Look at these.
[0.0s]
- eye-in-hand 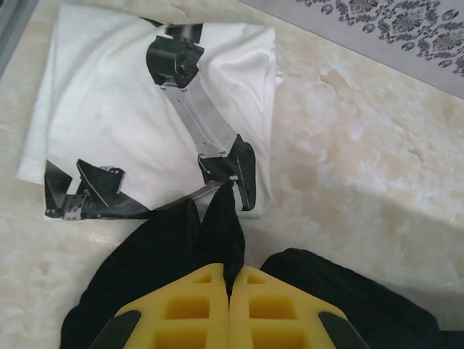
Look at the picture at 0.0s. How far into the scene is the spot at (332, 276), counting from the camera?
About 12.8 in from the camera.
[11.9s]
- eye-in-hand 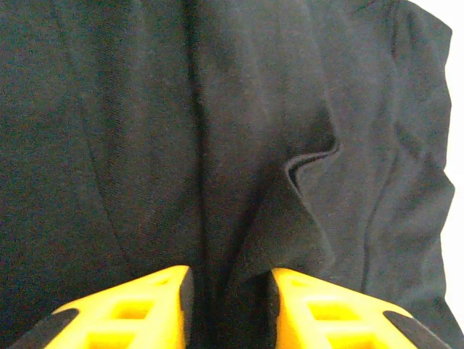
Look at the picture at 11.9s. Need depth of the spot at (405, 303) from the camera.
Around 6.4 in.
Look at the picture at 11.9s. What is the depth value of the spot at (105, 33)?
That's 3.9 in.
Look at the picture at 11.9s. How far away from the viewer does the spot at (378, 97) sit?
Maybe 6.5 in.
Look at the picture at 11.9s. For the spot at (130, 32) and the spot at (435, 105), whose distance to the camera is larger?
The spot at (435, 105) sits farther back.
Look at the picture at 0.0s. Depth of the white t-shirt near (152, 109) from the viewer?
I'd estimate 11.7 in.
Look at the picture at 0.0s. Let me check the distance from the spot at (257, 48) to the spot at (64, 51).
It's about 8.1 in.
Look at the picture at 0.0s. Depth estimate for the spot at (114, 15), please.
Roughly 12.2 in.
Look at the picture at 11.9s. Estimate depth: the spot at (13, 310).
Looks like 3.0 in.
